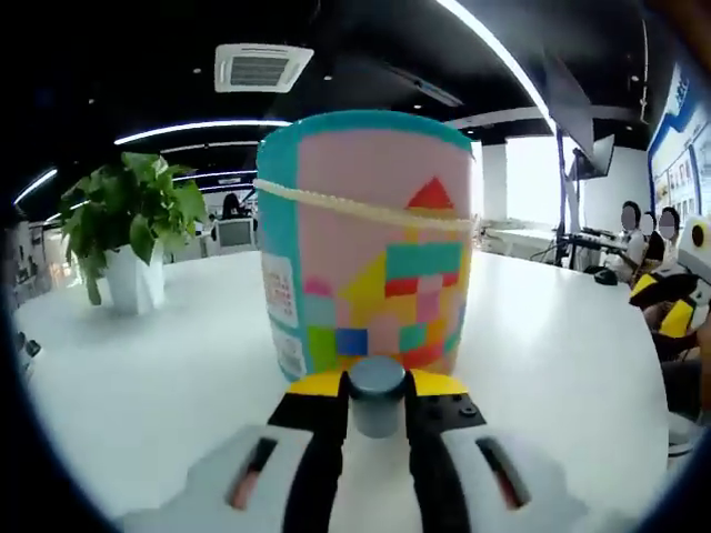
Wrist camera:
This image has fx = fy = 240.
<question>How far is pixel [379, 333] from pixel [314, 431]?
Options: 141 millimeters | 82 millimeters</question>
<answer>82 millimeters</answer>
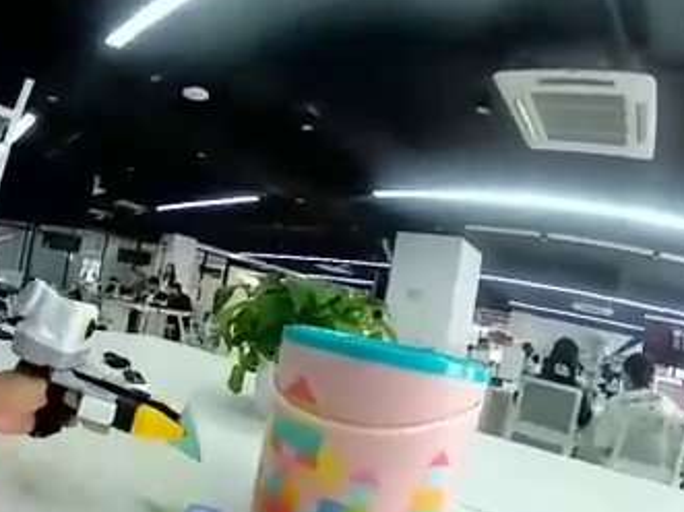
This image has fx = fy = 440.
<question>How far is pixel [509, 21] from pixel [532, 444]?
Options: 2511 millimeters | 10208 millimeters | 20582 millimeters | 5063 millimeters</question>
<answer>2511 millimeters</answer>
